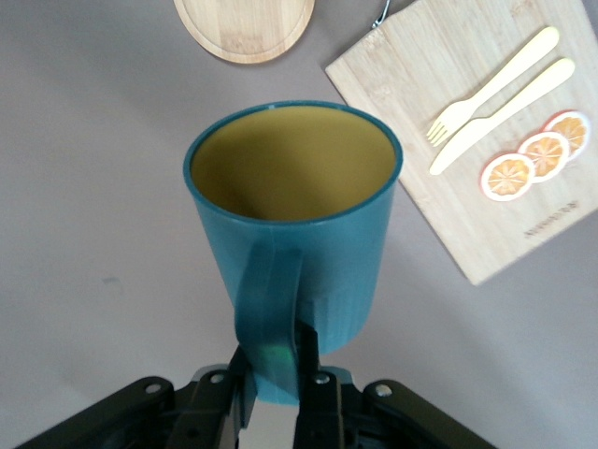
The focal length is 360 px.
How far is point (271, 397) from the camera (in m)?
0.134
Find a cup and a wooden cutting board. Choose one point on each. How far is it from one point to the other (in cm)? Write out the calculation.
Cup: at (290, 180), depth ≈ 17.3 cm
Wooden cutting board: at (244, 32), depth ≈ 35.5 cm
Gap across the image ≈ 17.7 cm
Depth gap = 35.5 − 17.3 = 18.2 cm
Distance = √(gap across the image² + depth gap²) = √(17.7² + 18.2²) = 25.4 cm
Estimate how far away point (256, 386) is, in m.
0.138
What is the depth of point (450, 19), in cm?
35.4
